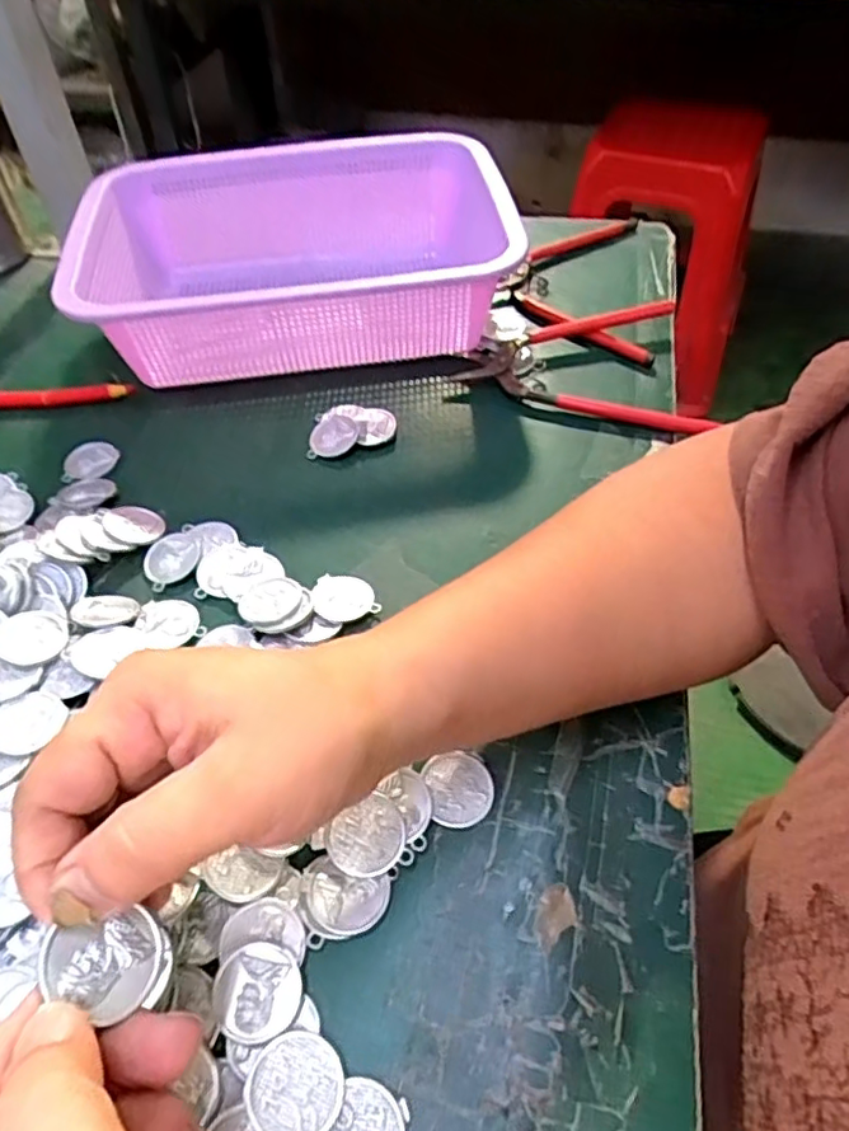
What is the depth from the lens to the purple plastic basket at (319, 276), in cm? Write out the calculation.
Opposite edges: (50, 291), (528, 240)
Physical size parallel to the image plane ≈ 31.9 cm
Size in the image = √((528 − 50)² + (291 − 240)²) = 481 px
Focal length ≈ 730 px
Distance from the camera = focal length × physical size ÷ size in the image = 730 × 31.9 ÷ 481 = 48.4 cm
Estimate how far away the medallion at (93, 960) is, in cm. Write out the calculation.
Opposite edges: (38, 965), (164, 965)
Physical size parallel to the image plane ≈ 3.2 cm
Size in the image = 164 − 38 = 126 px
Distance from the camera = focal length × physical size ÷ size in the image = 730 × 3.2 ÷ 126 = 18.5 cm
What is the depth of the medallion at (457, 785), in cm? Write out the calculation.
Opposite edges: (459, 751), (458, 830)
Physical size parallel to the image plane ≈ 3.1 cm
Size in the image = √((459 − 458)² + (830 − 751)²) = 79 px
Distance from the camera = focal length × physical size ÷ size in the image = 730 × 3.1 ÷ 79 = 28.6 cm
